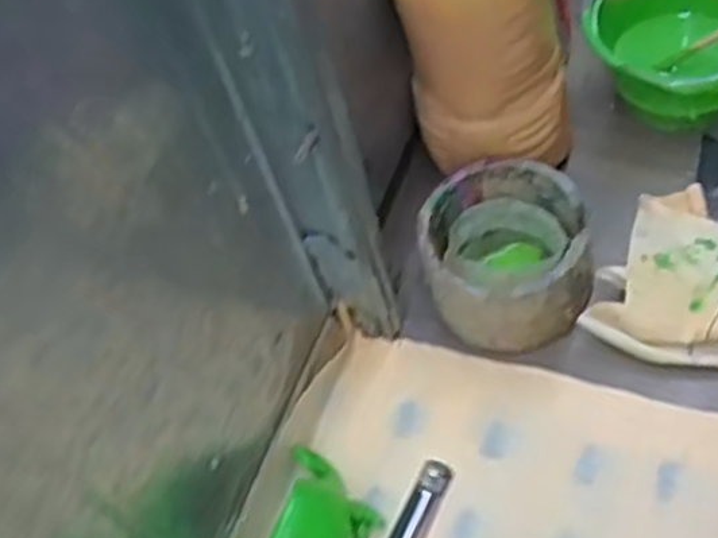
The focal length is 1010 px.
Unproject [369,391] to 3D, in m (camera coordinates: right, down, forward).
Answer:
(0.007, 0.065, 0.542)

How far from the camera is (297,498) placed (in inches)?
18.34

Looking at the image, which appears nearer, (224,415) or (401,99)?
(224,415)

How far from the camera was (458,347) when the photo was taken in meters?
0.557

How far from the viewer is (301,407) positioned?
52.2 centimetres

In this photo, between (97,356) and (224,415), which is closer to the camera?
(97,356)

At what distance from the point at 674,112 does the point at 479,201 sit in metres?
0.133

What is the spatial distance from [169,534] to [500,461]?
165mm

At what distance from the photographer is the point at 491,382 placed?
0.525m

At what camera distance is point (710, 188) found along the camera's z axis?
0.575m

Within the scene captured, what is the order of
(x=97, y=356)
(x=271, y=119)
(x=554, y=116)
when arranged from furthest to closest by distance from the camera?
(x=554, y=116)
(x=271, y=119)
(x=97, y=356)

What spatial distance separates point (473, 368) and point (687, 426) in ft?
0.379

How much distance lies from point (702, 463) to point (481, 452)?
0.362ft

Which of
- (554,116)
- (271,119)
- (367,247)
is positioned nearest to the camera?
(271,119)

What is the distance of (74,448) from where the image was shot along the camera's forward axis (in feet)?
1.157

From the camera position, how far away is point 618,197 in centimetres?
60.0

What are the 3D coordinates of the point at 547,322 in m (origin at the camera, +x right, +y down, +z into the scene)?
(0.097, 0.028, 0.508)

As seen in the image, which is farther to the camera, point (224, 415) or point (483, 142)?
point (483, 142)

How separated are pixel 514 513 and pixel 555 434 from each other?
0.146 ft

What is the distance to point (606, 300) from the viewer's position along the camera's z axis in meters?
0.529

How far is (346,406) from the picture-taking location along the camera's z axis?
540 mm

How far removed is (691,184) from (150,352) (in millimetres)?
319

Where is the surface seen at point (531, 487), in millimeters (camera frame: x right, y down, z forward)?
(86, 108, 492)
